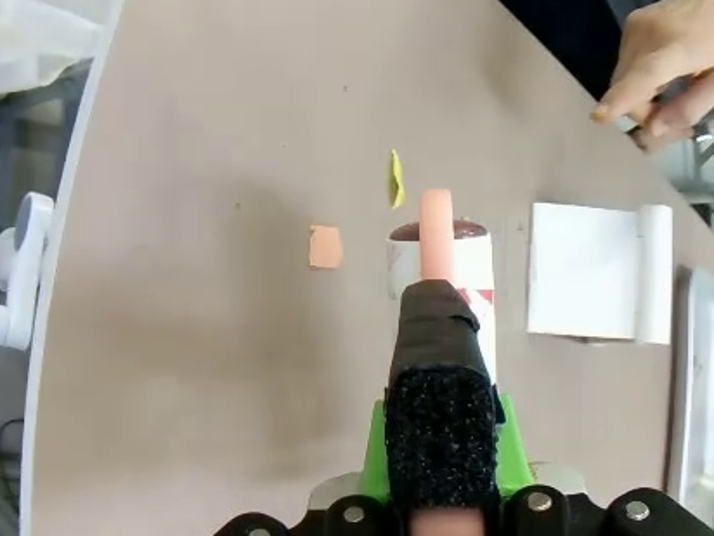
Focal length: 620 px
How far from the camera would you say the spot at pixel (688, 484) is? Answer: 868 millimetres
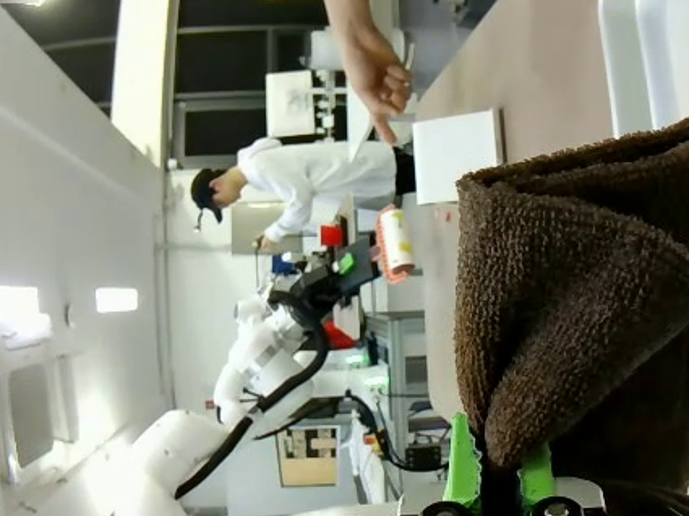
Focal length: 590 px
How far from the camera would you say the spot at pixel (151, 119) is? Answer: 5084 millimetres
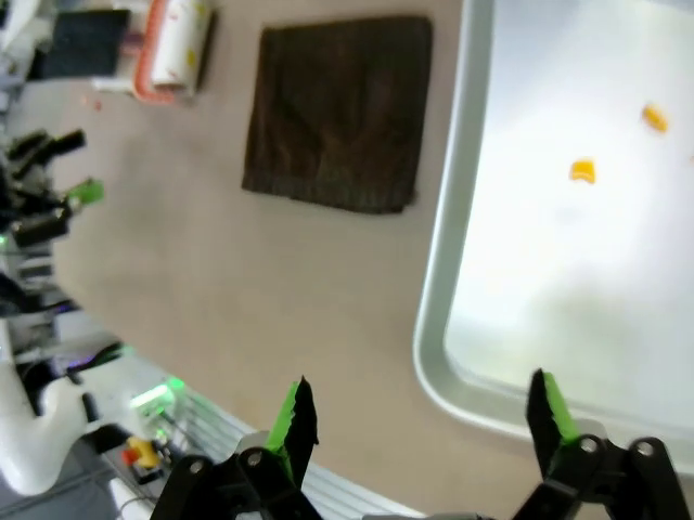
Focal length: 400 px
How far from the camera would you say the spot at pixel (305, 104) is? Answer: 306 millimetres
